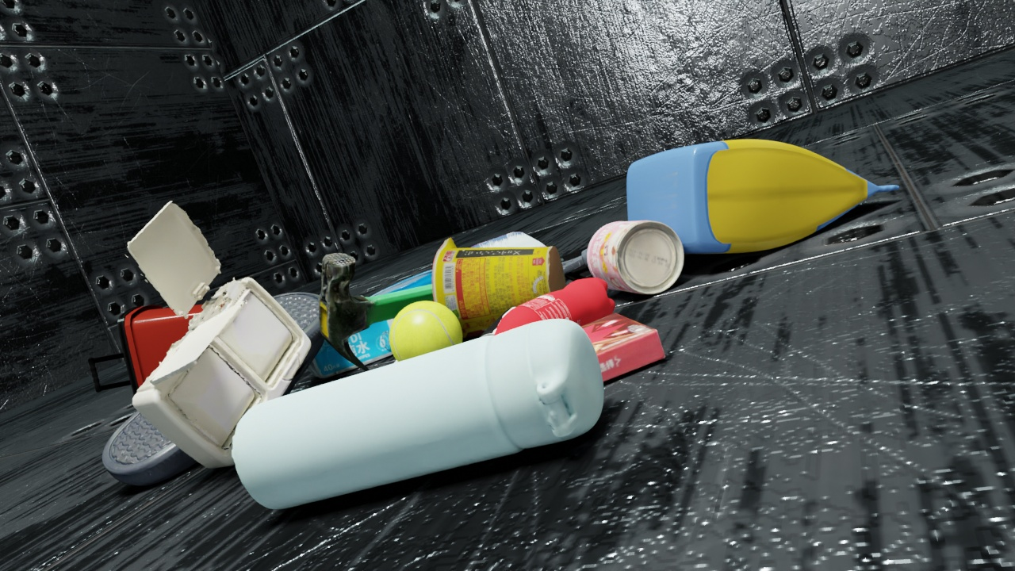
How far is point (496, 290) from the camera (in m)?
0.662
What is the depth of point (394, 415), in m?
0.376
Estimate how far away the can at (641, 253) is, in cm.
67.5
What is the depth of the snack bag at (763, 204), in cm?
71.5
